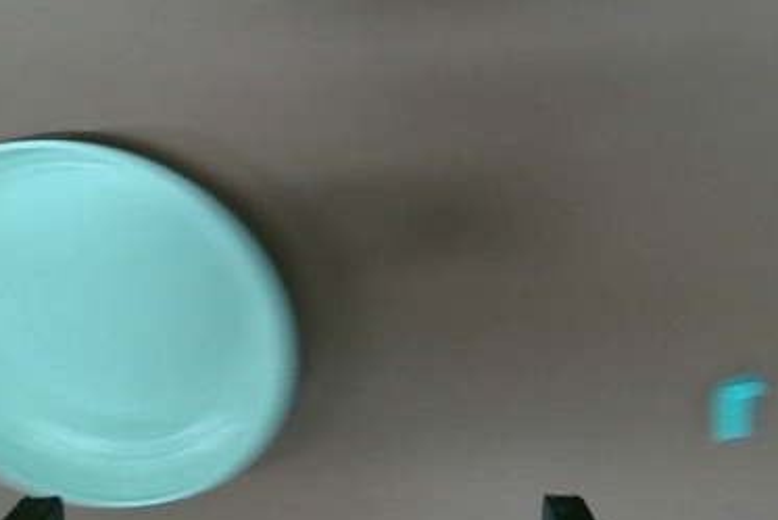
> Work out how far left or right the blue plate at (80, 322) is from the claw. In cm, please.
12.6 cm left.
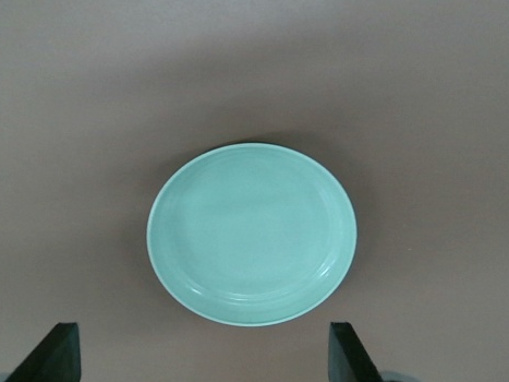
> Work out how far left or right the blue plate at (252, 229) is from the claw. In cm, please.
3.0 cm right.
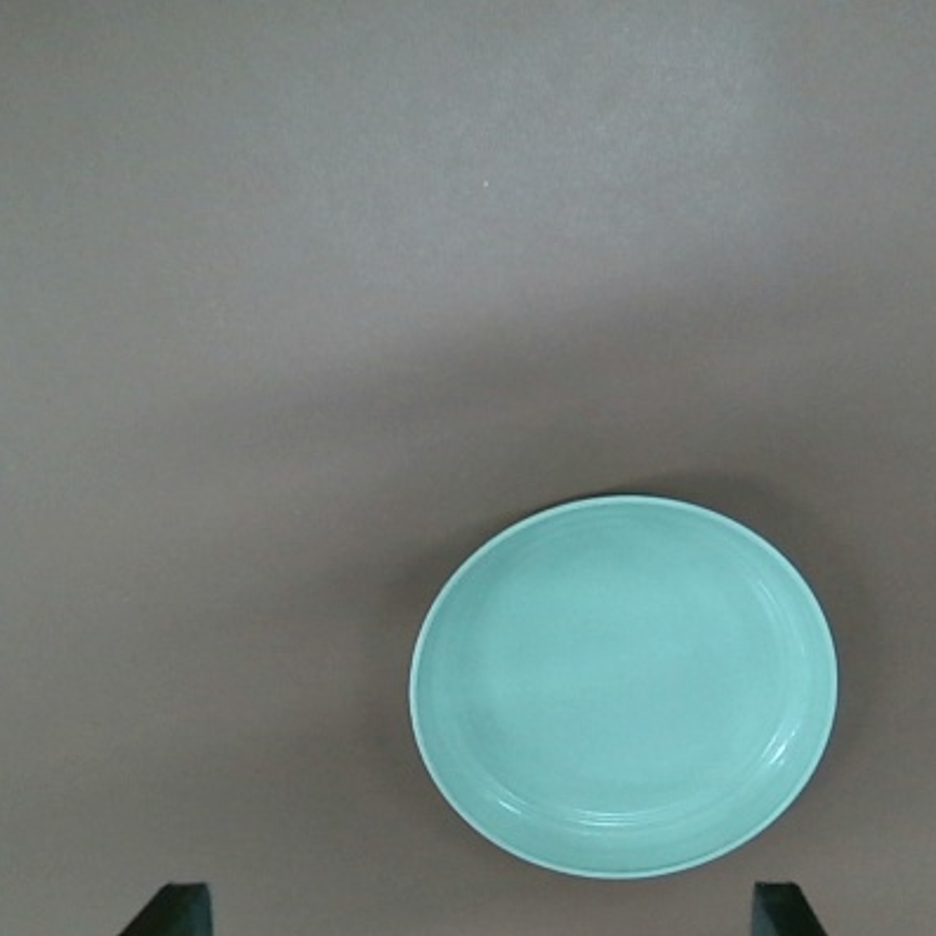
> Work out how far left or right the blue plate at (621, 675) is from the claw. In cm, please.
4.8 cm right.
